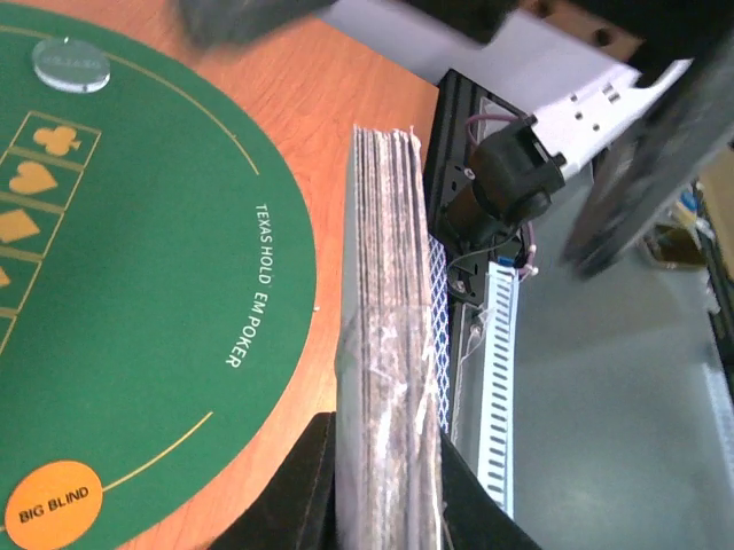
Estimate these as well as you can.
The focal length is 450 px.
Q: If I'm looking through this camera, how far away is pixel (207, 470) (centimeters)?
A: 31.5 cm
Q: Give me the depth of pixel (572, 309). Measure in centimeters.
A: 56.3 cm
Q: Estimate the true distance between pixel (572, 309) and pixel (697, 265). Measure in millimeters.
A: 340 mm
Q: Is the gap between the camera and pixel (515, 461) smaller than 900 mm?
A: Yes
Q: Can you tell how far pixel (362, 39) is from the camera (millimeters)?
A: 674 mm
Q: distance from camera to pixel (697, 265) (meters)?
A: 0.733 m
